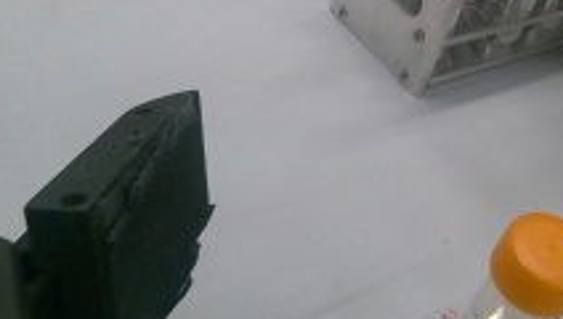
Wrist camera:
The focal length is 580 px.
Find the depth of the surface at column 219, row 272. In centimetres, please. Return JSON.
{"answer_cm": 25.1}

Which object lies further away from the lens, the tube seen at column 508, row 309 or the surface at column 41, row 46? Return JSON.
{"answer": "surface at column 41, row 46"}

As seen in the photo, which lies farther from the camera: the surface at column 511, row 11 or the surface at column 359, row 243? Return JSON.
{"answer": "surface at column 511, row 11"}

Determine whether the surface at column 484, row 139 is positioned at a distance of less than 70 centimeters from the camera. Return JSON.
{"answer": true}

how far away is the surface at column 35, row 89 from the camera in this shot
In centimetres, please. Return JSON.
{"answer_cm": 31.4}

Give me the range from the camera to the surface at column 511, row 195. In centimetres, please. Return JSON.
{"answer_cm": 29.7}

